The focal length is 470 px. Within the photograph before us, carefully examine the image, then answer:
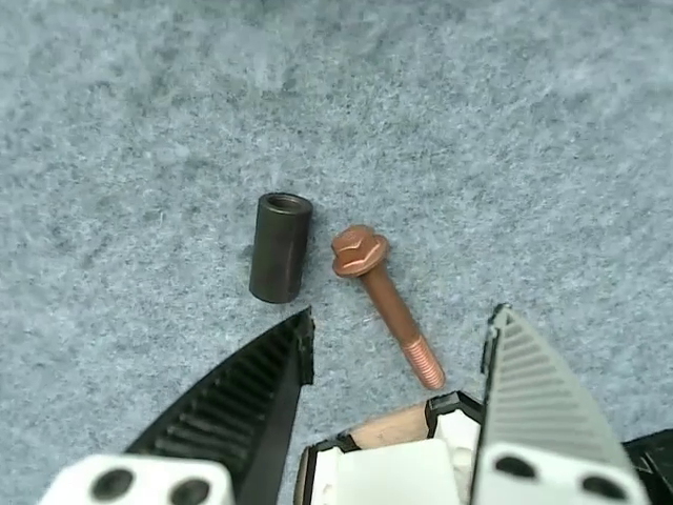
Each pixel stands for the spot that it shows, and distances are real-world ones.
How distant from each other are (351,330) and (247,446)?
100 millimetres

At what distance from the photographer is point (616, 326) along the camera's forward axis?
0.584 ft

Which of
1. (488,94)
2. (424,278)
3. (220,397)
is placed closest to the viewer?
(220,397)

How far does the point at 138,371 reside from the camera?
0.634 ft

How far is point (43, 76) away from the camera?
14.7 cm

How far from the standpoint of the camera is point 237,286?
6.91 inches

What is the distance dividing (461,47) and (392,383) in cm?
12.6

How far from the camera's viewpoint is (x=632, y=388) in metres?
0.190

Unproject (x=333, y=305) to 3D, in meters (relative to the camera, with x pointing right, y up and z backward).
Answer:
(-0.001, -0.020, -0.178)

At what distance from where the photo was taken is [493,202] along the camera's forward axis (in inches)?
6.28

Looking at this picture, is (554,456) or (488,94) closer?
(554,456)

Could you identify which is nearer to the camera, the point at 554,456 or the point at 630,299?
the point at 554,456

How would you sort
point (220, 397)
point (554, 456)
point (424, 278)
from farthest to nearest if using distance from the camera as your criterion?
point (424, 278)
point (220, 397)
point (554, 456)

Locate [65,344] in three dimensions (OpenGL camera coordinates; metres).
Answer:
(-0.107, -0.037, -0.189)

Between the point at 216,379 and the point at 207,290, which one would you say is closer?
the point at 216,379

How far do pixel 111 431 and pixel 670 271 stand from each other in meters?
0.231

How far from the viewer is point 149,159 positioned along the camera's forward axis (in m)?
0.157

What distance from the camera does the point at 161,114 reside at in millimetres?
151

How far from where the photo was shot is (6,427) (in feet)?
0.686

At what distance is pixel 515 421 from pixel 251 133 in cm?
11.3

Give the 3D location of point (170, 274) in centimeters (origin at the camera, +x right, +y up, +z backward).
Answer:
(-6.0, -0.8, -17.4)

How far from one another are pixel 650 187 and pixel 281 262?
0.405ft

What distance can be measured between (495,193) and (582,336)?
0.226 feet
